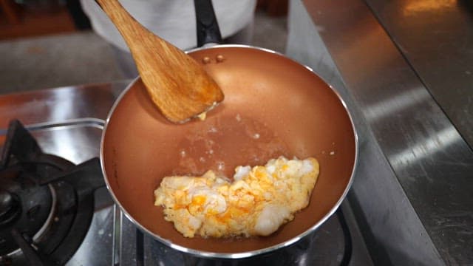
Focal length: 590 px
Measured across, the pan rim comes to 242 mm.
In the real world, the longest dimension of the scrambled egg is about 172 mm.
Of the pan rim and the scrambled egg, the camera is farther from the scrambled egg.
